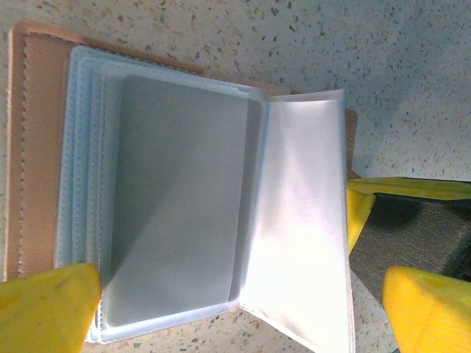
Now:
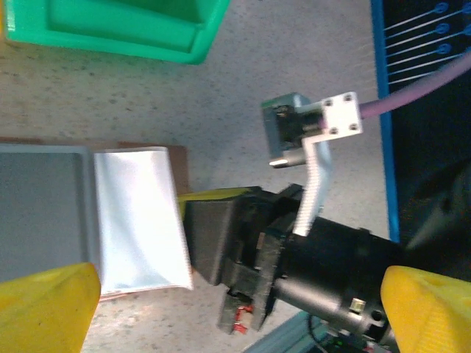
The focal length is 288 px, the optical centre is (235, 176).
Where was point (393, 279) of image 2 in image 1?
on the gripper
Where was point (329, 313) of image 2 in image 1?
moved
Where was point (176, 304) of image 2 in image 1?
hidden
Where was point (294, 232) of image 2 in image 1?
out of view
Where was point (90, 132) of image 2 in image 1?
[243, 55]
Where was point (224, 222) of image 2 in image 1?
[464, 231]
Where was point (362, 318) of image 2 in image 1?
moved
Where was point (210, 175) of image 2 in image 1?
[367, 145]
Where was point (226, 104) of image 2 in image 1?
[401, 46]
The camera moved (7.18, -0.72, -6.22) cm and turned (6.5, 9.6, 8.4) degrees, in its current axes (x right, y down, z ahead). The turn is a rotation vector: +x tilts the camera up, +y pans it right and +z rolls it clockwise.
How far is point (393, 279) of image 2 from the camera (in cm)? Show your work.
Match in image 1: it moves with the camera, so can't triangulate
Depth by eye ≈ 8.7 cm
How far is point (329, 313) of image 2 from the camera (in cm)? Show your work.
Match in image 1: it moved, so can't triangulate
Depth by eye ≈ 15.1 cm
